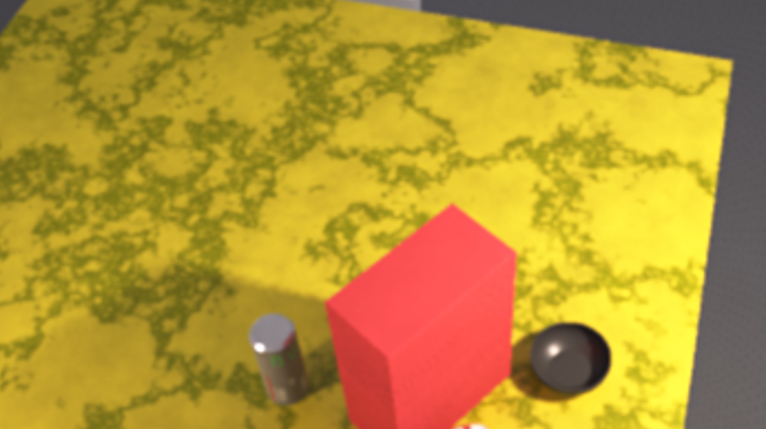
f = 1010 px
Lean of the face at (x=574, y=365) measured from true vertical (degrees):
89
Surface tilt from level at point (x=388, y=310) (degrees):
0
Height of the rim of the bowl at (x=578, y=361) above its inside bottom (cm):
2.9
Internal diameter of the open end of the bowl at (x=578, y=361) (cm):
9.6
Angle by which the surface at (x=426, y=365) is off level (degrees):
90
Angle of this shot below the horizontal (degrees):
51
